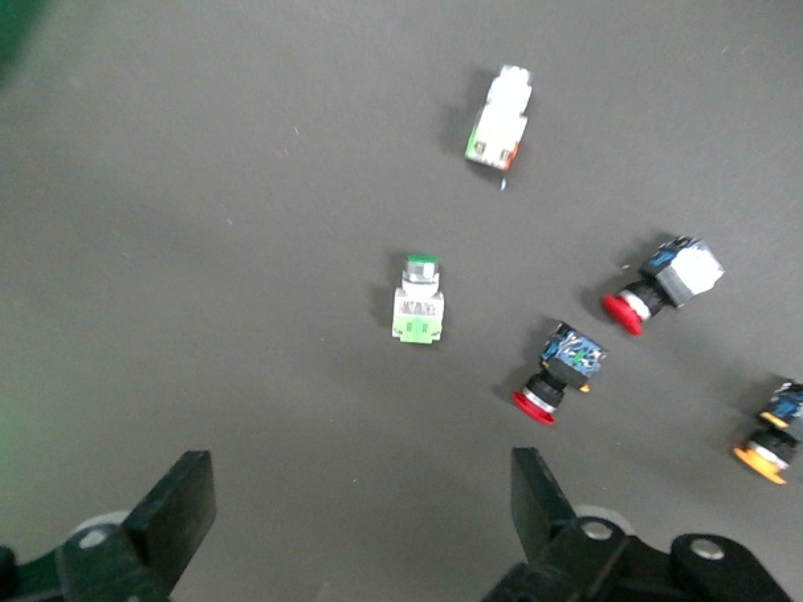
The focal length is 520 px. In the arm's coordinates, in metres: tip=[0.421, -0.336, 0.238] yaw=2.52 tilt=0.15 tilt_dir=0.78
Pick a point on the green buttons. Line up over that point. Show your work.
Green buttons: pixel (419, 299)
Going straight down, the gripper lands at: (390, 295)
Gap right in the picture ~ 0.022 m
Gap up in the picture ~ 0.004 m
Picture right, in the arm's axes = (cos(yaw), sin(yaw)) = (cos(2.52), sin(2.52)) = (-0.813, 0.582)
Picture up, in the arm's axes = (-sin(yaw), cos(yaw)) = (-0.582, -0.813)
Move = gap right * picture right + gap up * picture up = 0.022 * (-0.813, 0.582) + 0.004 * (-0.582, -0.813) = (-0.020, 0.010) m
New position = tip + move = (0.421, -0.336) + (-0.020, 0.010) = (0.401, -0.326) m
Distance to move = sqrt((-0.020)**2 + 0.010**2) = 0.022 m
Lined up already (within 0.02 m)? 0.022 >= 0.02, so no
